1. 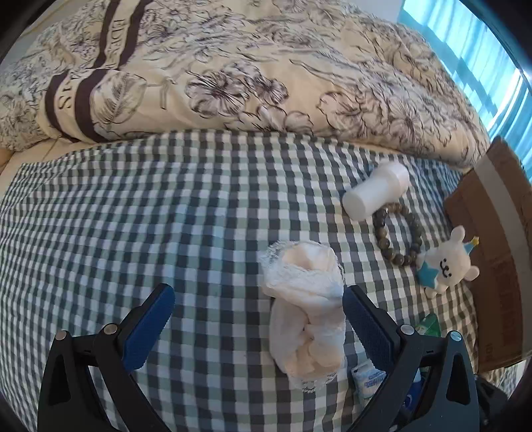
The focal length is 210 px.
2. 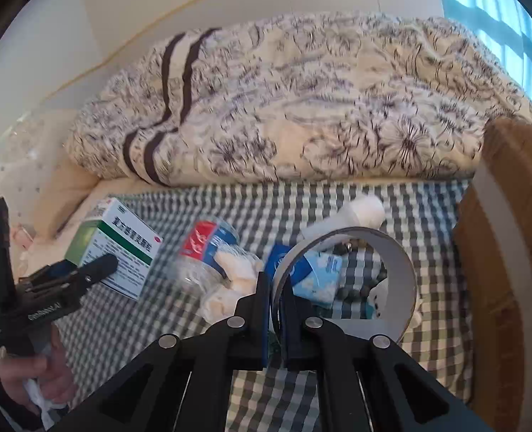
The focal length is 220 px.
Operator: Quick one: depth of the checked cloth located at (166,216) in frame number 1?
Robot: 17.4 cm
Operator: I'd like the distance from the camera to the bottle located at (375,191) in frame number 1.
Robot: 17.8 cm
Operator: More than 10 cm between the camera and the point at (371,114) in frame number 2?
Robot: yes
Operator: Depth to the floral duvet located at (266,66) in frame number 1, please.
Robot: 20.0 cm
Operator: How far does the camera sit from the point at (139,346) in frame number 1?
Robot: 6.3 cm
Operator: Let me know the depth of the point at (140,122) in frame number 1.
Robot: 19.2 cm
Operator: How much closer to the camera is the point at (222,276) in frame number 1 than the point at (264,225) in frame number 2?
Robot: 14.6 cm
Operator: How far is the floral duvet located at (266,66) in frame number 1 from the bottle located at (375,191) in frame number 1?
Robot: 20.0 cm
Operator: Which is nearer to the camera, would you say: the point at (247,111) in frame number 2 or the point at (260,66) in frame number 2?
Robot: the point at (247,111) in frame number 2
